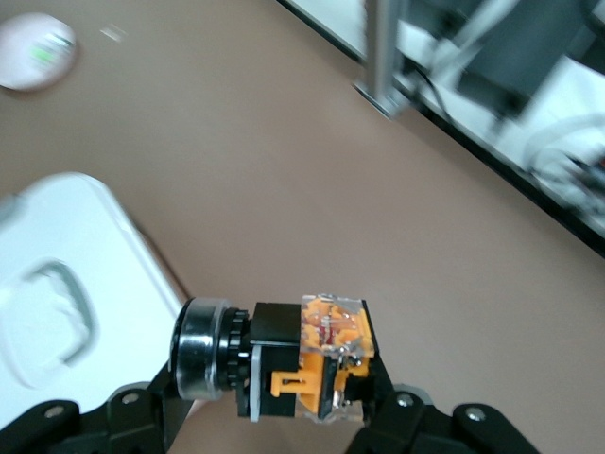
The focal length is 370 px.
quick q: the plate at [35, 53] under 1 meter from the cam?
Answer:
Yes
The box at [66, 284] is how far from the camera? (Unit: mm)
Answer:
396 millimeters
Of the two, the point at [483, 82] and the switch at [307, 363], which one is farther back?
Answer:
The point at [483, 82]
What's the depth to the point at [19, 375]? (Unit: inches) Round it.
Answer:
15 inches
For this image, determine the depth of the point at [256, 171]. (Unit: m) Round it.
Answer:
0.59 meters
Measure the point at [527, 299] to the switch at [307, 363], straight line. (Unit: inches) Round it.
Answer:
18 inches
